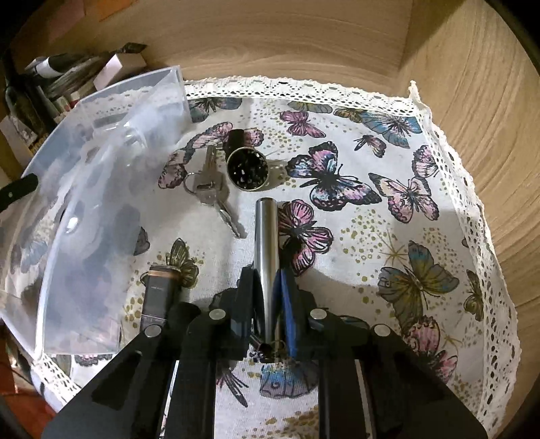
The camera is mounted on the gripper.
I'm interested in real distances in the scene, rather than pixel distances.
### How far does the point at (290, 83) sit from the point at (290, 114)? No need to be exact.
approx. 6 centimeters

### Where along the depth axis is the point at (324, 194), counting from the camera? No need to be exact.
approx. 16 centimeters

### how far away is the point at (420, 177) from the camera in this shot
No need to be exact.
approx. 17 centimeters

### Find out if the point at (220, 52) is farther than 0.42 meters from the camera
no

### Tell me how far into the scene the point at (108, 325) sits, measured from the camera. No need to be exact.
approx. 10 centimeters

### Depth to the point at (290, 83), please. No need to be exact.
approx. 22 centimeters

